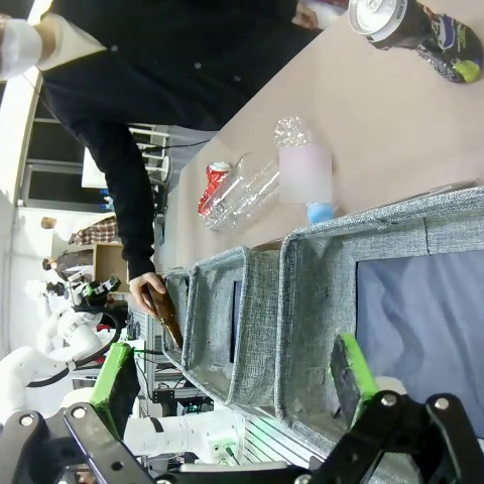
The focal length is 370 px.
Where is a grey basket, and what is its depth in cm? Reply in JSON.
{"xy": [244, 382], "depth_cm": 44.9}
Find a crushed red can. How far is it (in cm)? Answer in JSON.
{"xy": [217, 170], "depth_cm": 79.7}
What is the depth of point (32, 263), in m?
5.05
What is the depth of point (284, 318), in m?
0.40
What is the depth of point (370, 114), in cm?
39.2
